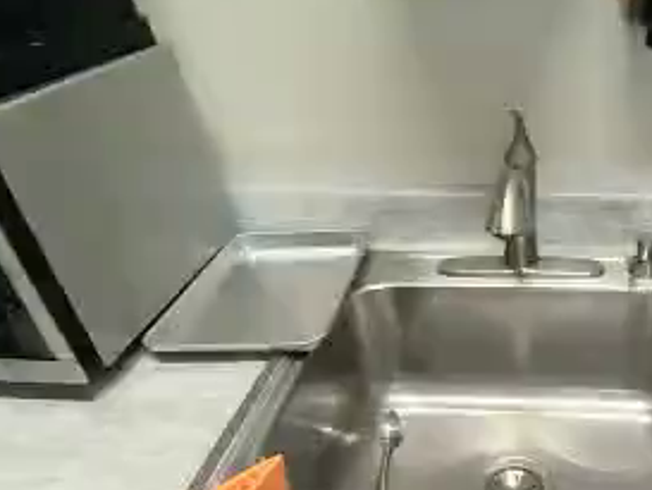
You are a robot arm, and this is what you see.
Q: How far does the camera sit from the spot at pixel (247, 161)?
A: ~41.6 in
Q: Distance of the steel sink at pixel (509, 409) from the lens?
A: ~34.2 in
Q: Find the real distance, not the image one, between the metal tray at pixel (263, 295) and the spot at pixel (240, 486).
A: ~30.0 in
